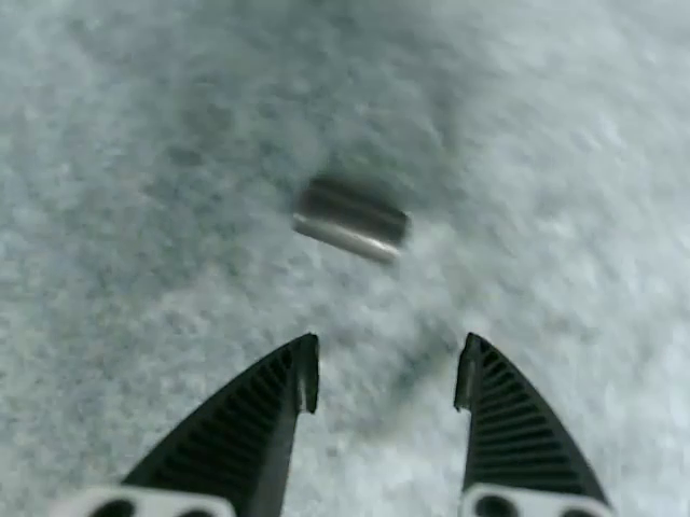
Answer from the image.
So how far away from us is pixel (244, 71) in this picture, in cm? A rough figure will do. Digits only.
15
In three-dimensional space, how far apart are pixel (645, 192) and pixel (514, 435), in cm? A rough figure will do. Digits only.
12
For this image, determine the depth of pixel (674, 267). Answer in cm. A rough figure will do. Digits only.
18
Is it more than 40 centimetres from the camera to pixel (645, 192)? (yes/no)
no
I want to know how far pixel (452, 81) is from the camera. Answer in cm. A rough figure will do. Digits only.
16
